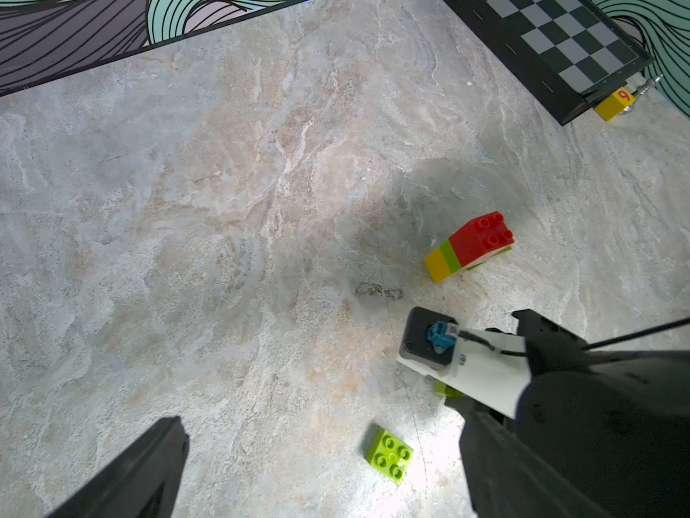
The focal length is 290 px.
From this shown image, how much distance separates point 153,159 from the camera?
341mm

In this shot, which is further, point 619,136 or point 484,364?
point 619,136

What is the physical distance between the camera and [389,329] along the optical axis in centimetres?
32.8

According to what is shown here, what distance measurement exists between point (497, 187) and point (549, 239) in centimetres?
9.2

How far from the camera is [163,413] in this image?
0.260 metres

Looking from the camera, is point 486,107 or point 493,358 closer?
point 493,358

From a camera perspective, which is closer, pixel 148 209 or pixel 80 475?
pixel 80 475

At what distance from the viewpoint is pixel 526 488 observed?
6.9cm

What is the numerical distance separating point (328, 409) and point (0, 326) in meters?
0.331

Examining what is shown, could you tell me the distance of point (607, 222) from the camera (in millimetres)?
439

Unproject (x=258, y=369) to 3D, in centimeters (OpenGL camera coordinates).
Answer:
(-8.9, -10.6, -28.9)

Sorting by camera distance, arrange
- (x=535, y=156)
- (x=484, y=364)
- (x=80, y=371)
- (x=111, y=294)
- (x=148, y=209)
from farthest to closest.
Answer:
(x=535, y=156) → (x=148, y=209) → (x=111, y=294) → (x=80, y=371) → (x=484, y=364)

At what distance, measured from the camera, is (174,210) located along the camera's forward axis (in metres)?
0.325

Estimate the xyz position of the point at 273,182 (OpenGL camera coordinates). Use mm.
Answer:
(-92, 90, -360)

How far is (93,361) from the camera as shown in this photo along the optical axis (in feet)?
0.857

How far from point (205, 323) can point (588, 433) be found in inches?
11.66

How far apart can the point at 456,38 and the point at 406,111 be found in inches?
7.38

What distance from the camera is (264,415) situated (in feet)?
0.910

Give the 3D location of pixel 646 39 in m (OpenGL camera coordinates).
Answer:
(0.547, 0.376, -0.586)

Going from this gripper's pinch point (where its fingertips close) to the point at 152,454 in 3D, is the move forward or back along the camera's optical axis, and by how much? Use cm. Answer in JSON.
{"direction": "back", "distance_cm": 2.1}

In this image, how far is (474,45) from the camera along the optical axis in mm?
512

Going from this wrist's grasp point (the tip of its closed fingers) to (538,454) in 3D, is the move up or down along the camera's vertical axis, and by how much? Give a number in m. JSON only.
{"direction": "down", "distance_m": 0.031}

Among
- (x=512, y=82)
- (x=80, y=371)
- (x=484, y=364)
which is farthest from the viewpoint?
(x=512, y=82)

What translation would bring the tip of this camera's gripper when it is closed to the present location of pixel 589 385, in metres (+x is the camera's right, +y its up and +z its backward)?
(0.106, 0.004, -0.031)

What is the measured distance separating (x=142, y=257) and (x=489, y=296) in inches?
15.83

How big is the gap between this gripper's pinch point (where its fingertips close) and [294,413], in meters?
0.214

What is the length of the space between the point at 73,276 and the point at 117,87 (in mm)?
244
